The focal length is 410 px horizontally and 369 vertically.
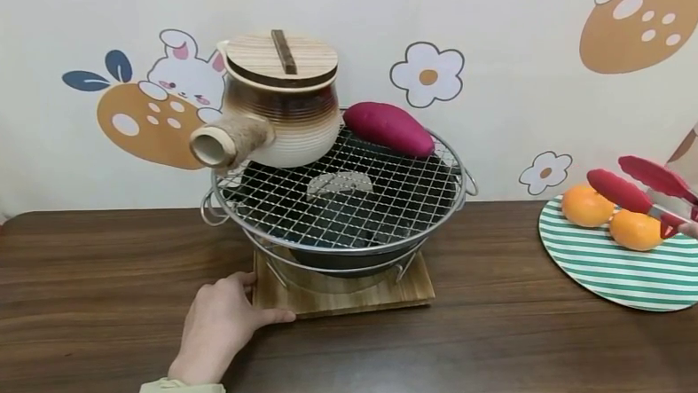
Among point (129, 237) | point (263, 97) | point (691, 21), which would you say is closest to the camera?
point (263, 97)

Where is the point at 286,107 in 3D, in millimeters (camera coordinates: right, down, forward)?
(-57, -92, 404)

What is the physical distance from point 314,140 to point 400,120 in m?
0.097

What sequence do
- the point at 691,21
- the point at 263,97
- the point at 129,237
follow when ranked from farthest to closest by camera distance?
the point at 129,237 > the point at 691,21 > the point at 263,97

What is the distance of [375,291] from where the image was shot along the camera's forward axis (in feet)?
1.613

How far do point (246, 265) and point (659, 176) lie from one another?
0.527 m

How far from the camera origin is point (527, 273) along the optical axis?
0.548 meters

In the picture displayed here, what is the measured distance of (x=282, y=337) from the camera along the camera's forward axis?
1.542 feet

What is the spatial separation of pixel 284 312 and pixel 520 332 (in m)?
0.284

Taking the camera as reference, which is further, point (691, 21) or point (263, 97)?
point (691, 21)

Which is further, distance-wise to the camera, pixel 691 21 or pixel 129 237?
pixel 129 237

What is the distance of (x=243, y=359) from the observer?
451mm

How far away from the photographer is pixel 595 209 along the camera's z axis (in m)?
0.583

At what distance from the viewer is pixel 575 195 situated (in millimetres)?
595

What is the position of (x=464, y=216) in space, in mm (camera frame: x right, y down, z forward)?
(182, 34, 633)

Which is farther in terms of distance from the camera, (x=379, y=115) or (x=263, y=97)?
(x=379, y=115)

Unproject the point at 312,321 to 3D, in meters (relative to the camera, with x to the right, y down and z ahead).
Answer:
(-0.042, 0.164, 0.486)

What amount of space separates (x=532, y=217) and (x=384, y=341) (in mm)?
341

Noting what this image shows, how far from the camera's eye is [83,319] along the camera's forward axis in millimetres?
488

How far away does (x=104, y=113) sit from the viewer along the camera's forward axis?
50.3 centimetres

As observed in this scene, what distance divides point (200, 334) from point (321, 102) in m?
0.263

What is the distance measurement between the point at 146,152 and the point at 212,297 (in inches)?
9.16

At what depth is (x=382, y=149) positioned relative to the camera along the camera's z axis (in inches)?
18.76
